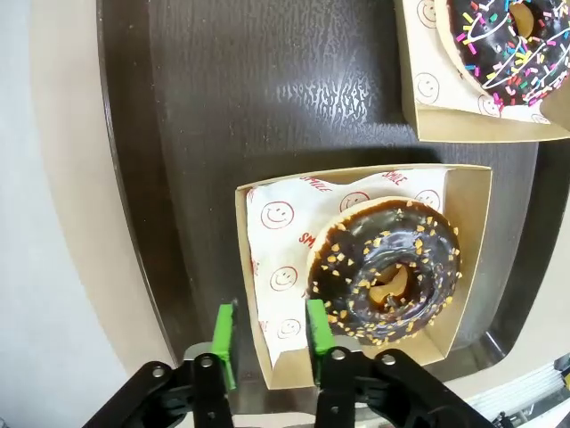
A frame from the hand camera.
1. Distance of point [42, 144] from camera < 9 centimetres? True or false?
false
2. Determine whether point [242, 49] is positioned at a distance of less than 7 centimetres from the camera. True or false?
false
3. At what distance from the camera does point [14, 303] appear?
21.5 centimetres
